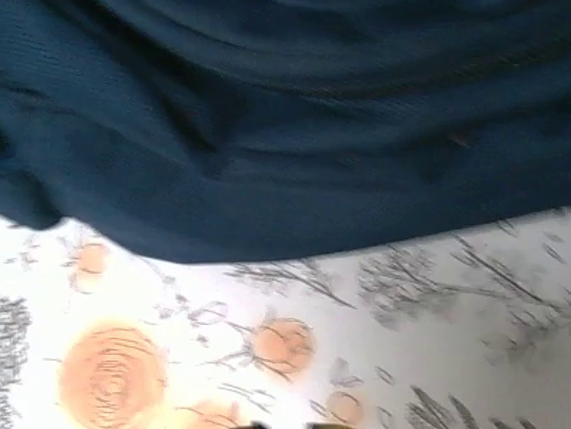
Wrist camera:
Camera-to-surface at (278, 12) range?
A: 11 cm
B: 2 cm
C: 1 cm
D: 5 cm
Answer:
A
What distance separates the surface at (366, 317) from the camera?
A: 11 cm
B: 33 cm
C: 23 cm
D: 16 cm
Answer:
D
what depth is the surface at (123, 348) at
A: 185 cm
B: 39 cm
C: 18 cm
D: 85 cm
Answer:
C
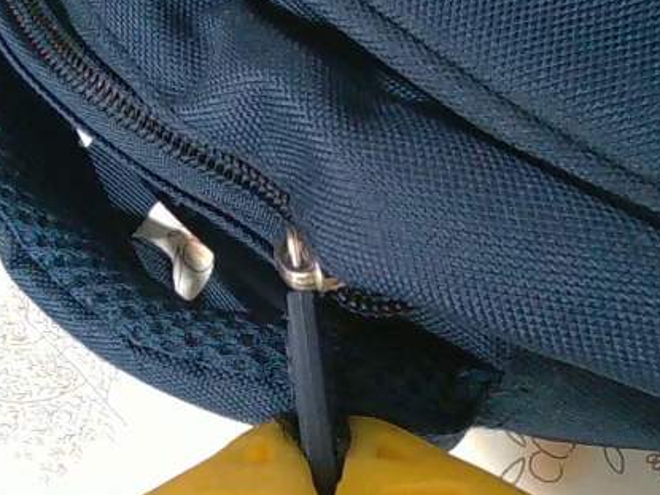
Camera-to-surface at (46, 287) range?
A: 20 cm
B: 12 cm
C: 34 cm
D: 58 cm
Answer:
B
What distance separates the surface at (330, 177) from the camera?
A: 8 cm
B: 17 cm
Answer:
A
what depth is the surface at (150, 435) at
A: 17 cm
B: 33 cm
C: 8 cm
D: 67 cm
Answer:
A
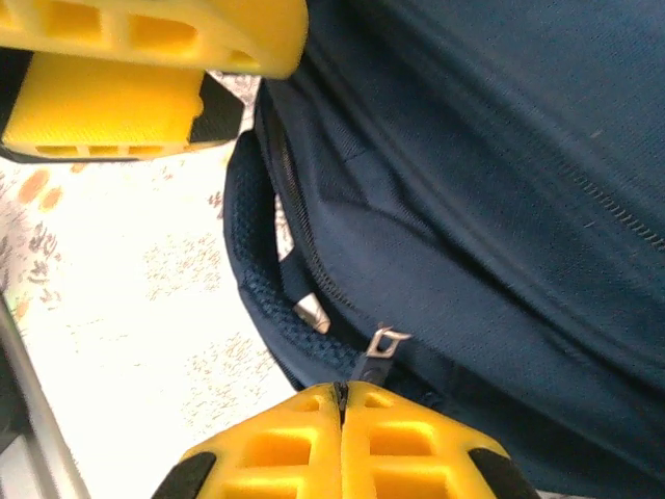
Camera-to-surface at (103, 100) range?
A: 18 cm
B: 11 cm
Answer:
B
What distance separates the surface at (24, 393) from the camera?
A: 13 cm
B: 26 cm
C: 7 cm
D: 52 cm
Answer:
B
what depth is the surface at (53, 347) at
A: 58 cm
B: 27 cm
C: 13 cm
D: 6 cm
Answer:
B
